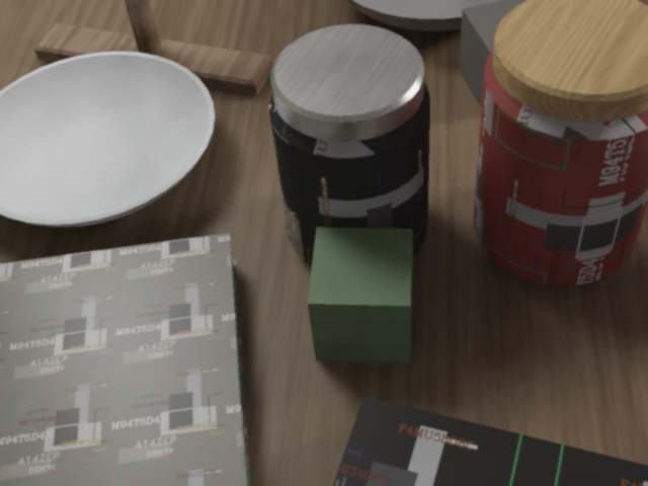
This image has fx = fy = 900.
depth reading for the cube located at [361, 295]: 401 mm
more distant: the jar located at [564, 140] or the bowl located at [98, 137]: the bowl
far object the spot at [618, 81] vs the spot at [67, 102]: the spot at [67, 102]
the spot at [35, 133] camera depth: 548 mm
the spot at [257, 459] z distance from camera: 402 mm
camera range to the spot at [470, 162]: 516 mm
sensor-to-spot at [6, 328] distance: 434 mm
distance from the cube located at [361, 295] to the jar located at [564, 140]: 109 mm
